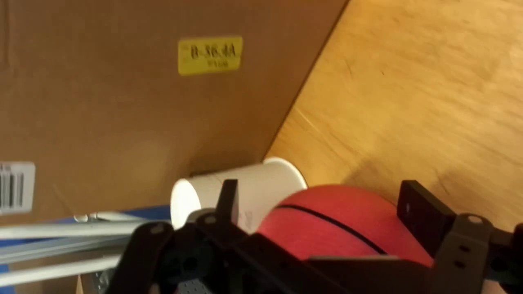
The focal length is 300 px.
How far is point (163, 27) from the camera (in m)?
0.18
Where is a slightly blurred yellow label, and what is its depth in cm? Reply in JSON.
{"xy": [210, 56], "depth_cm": 21.0}
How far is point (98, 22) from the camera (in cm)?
16.0
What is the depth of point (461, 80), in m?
0.19
